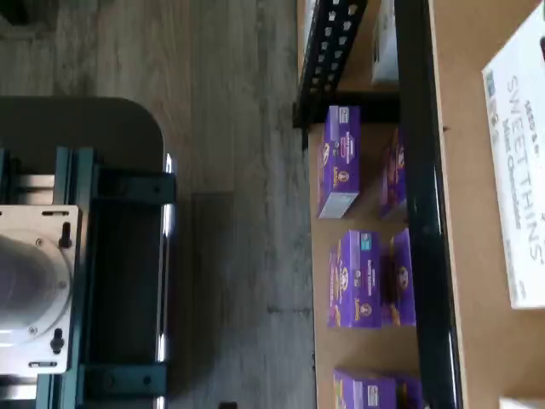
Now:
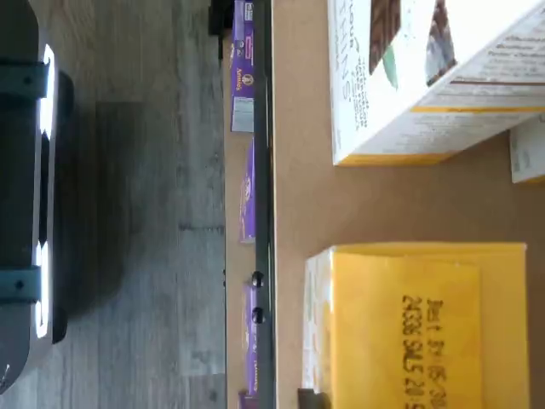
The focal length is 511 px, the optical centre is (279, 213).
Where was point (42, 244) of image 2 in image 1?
[160, 338]
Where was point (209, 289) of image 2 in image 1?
[298, 372]
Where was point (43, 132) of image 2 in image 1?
[163, 234]
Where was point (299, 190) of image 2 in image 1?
[482, 333]
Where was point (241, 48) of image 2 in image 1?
[336, 148]
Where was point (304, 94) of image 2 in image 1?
[479, 244]
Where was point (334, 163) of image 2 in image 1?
[513, 306]
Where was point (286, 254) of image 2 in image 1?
[475, 395]
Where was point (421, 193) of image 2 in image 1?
out of view
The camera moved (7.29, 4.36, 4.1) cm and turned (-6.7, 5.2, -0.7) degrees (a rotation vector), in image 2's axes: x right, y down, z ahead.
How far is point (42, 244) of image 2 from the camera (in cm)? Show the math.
In image 1: (160, 338)
Lens distortion: small
With the camera's turn undone = (160, 338) rotated by (6.7, -5.2, 0.7) degrees = (112, 277)
Shift in x = 112 − 42 = 70 px
Pixels from centre = 112 − 279 = -167 px
Depth = (focal length × move right − pixels from centre × move ahead) ÷ shift = (511 × 7.29 − (-167) × 4.1) ÷ 70 = (3725.19 − (-684.7)) ÷ 70 = 4409.89 ÷ 70 = 63.0 cm
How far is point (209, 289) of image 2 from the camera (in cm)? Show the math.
In image 1: (298, 372)
Lens distortion: small
With the camera's turn undone = (298, 372) rotated by (6.7, -5.2, 0.7) degrees = (250, 308)
Shift in x = 250 − 209 = 41 px
Pixels from centre = 250 − 279 = -29 px
Depth = (focal length × move right − pixels from centre × move ahead) ÷ shift = (511 × 7.29 − (-29) × 4.1) ÷ 41 = (3725.19 − (-118.9)) ÷ 41 = 3844.09 ÷ 41 = 93.8 cm
